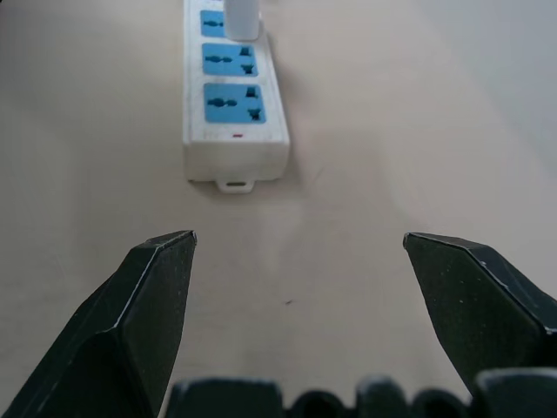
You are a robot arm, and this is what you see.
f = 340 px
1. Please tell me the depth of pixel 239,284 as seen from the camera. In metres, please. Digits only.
0.168
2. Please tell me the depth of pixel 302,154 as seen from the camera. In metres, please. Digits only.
0.226
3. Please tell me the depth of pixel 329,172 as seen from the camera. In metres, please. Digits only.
0.222
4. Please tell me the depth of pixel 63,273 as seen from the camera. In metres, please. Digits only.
0.159
